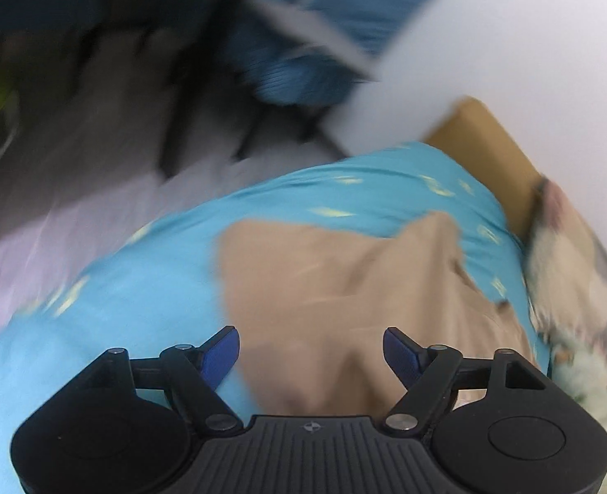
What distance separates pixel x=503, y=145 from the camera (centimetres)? 69.1 cm
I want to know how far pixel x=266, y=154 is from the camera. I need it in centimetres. 99.2 cm
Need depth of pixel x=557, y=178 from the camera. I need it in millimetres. 698 mm
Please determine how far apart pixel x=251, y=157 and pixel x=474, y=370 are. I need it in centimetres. 95.0 cm
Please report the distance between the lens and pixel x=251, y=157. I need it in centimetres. 94.6 cm
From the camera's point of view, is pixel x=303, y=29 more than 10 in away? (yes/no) yes
